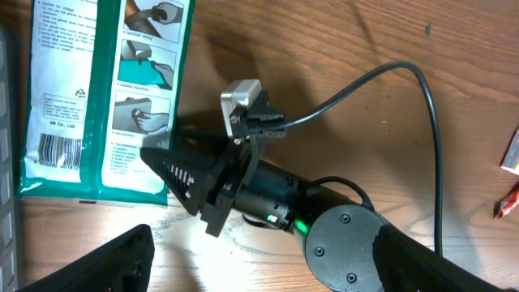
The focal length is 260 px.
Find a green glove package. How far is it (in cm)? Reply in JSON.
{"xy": [109, 49], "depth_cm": 25.1}
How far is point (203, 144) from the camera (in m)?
0.315
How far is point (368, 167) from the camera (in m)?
0.385
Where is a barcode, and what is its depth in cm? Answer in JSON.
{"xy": [60, 148], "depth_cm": 25.6}
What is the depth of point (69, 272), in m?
0.060
